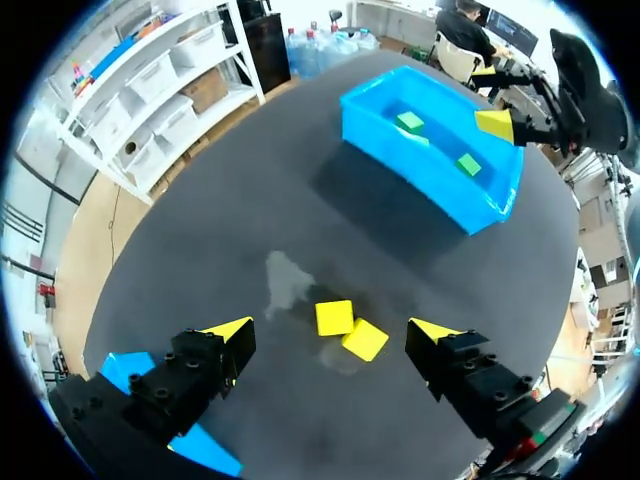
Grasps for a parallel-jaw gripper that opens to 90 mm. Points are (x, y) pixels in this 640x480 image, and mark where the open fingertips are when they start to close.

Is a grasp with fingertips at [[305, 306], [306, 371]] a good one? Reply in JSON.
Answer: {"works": false, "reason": "slips"}

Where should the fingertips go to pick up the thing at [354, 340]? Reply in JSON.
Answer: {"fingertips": [[327, 345], [364, 306]]}

